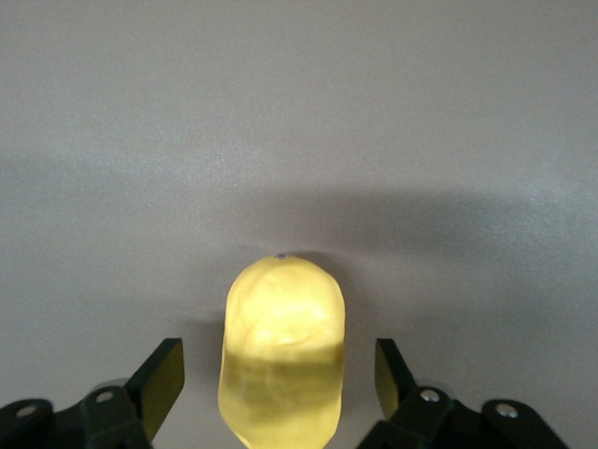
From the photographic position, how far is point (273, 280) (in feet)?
0.431

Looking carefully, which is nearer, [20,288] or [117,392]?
[117,392]

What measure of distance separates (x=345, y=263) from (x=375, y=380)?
0.051 m

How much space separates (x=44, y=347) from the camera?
0.559 feet

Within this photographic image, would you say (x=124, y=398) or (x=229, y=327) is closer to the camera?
(x=124, y=398)

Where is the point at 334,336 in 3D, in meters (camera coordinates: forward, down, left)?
(0.134, 0.040, -0.012)

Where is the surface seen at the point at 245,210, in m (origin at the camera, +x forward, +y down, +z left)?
(0.163, -0.008, 0.025)

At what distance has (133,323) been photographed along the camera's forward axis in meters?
0.168

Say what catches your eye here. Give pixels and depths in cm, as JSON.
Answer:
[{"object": "potato", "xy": [282, 345], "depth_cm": 13.1}]

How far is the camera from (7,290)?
0.557ft

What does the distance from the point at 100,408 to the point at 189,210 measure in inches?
3.40

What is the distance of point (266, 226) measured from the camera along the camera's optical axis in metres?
0.163

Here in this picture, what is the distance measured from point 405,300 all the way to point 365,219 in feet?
0.133

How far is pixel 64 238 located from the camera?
6.59 inches

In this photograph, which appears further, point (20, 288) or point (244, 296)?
point (20, 288)

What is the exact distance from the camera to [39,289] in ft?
0.555

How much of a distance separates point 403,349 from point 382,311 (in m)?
0.020

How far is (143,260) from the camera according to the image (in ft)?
0.546
